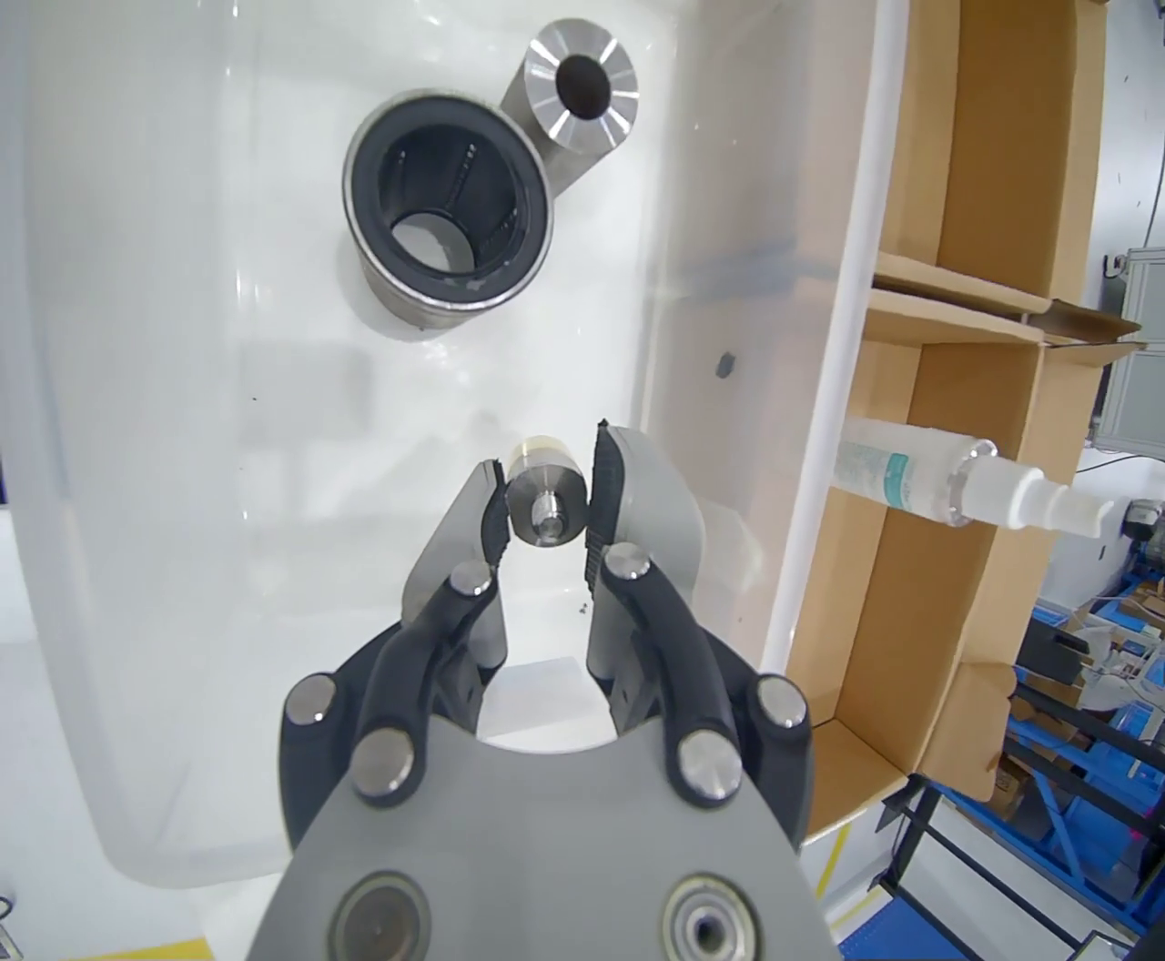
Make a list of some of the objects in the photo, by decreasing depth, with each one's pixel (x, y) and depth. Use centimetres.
1. cardboard box: [908, 635]; 30.0 cm
2. clear plastic bin: [227, 466]; 16.0 cm

